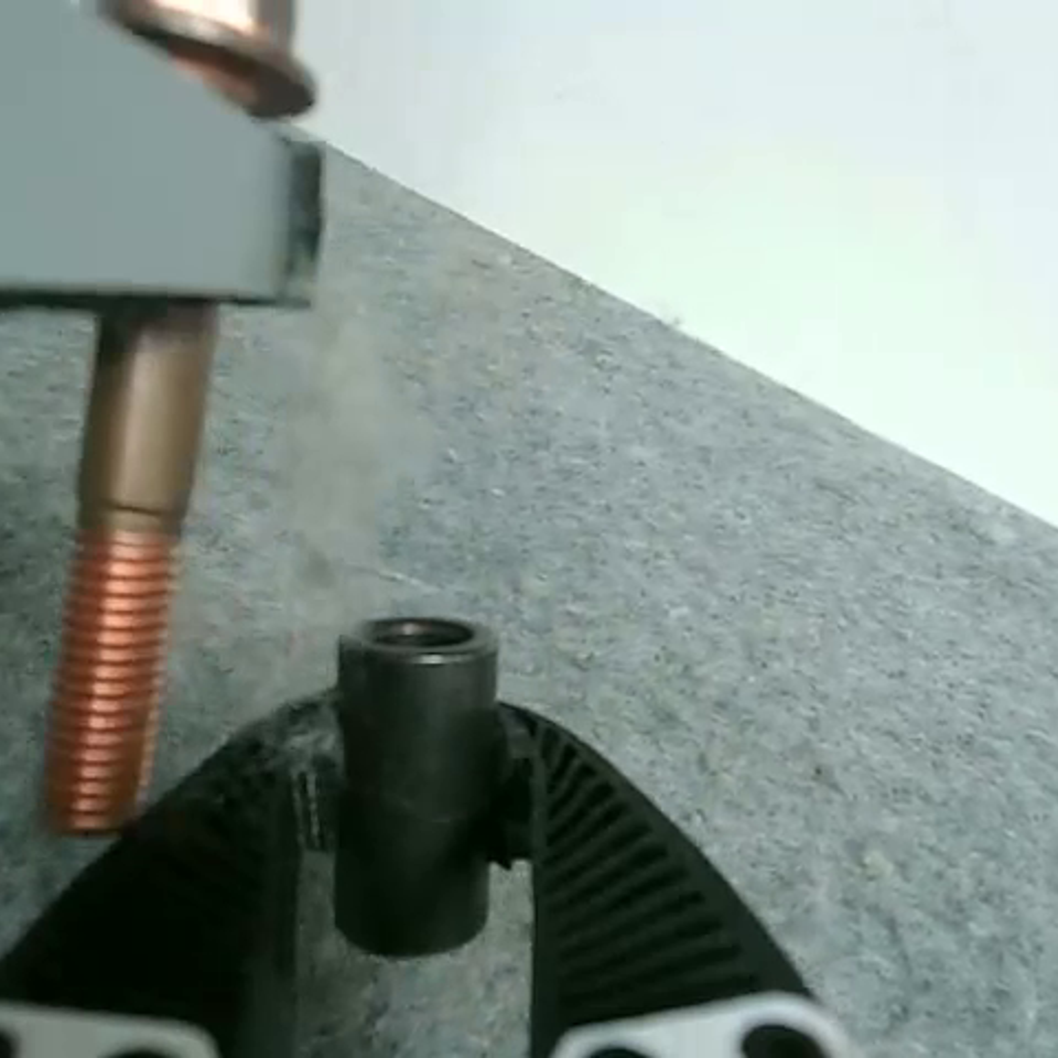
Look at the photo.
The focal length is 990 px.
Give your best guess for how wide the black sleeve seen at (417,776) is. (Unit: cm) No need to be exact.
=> 2
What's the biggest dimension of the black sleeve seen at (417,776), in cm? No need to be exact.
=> 4
